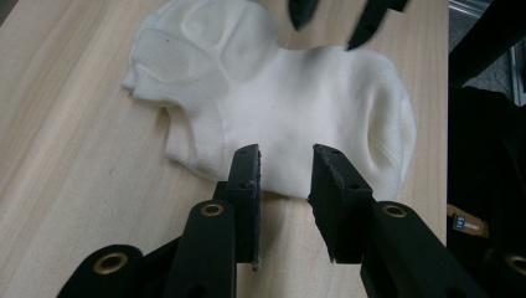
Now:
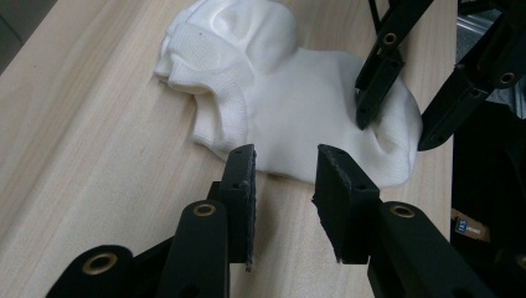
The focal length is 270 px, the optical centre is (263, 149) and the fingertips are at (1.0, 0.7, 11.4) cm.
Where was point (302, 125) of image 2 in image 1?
[282, 137]
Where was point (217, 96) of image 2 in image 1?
[188, 110]
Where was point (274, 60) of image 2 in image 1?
[251, 65]
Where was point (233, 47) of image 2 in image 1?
[206, 53]
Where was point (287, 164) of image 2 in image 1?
[269, 180]
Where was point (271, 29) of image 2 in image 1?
[247, 31]
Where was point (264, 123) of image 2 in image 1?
[242, 136]
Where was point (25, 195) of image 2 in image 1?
out of view
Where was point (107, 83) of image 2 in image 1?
[71, 98]
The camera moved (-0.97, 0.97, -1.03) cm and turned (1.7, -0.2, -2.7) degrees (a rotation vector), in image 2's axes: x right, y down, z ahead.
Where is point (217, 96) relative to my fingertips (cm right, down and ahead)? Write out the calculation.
In image 1: (188, 110)
Lens distortion: small
Corrected for the turn = (188, 110) rotated by (-1.7, 0.2, 2.7) degrees = (191, 115)
Parallax in x = 191 − 217 = -26 px
Pixels from centre = 191 − 263 = -72 px
Depth = (focal length × move right − pixels from centre × move ahead) ÷ parallax = (270 × (-0.97) − (-72) × (-1.03)) ÷ (-26) = (-261.9 − 74.16) ÷ (-26) = -336.06 ÷ (-26) = 12.9 cm
Right of the camera = (x − centre x) × depth ÷ focal length = (217 − 263) × 12.9 ÷ 270 = -2.2 cm
Down from the camera = (y − centre y) × depth ÷ focal length = (96 − 149) × 12.9 ÷ 270 = -2.5 cm
Offset = (right, down, depth) − fingertips = (-2.2, -2.5, 12.9) − (1.0, 0.7, 11.4) = (-3.2, -3.2, 1.5) cm
Is that point where the fingertips would close? no
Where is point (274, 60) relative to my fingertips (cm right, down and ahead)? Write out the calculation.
In image 1: (251, 65)
Lens distortion: small
Corrected for the turn = (251, 65) rotated by (-1.7, 0.2, 2.7) degrees = (256, 73)
Parallax in x = 256 − 274 = -18 px
Pixels from centre = 256 − 263 = -7 px
Depth = (focal length × move right − pixels from centre × move ahead) ÷ parallax = (270 × (-0.97) − (-7) × (-1.03)) ÷ (-18) = (-261.9 − 7.21) ÷ (-18) = -269.11 ÷ (-18) = 15.0 cm
Right of the camera = (x − centre x) × depth ÷ focal length = (274 − 263) × 15.0 ÷ 270 = 0.6 cm
Down from the camera = (y − centre y) × depth ÷ focal length = (60 − 149) × 15.0 ÷ 270 = -4.9 cm
Offset = (right, down, depth) − fingertips = (0.6, -4.9, 15.0) − (1.0, 0.7, 11.4) = (-0.4, -5.6, 3.6) cm
Is that point where the fingertips would close? no
